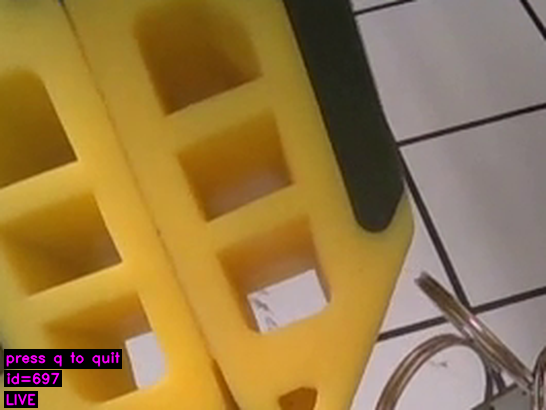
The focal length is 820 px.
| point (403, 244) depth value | 8.5 cm. |
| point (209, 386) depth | 8.5 cm. |
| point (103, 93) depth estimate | 8.1 cm. |
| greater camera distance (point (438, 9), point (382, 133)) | Point (438, 9). |
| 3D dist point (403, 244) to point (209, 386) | 2.5 cm. |
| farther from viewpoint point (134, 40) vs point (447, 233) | Point (447, 233). |
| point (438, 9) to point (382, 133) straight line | 39.9 cm. |
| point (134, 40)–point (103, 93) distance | 0.6 cm. |
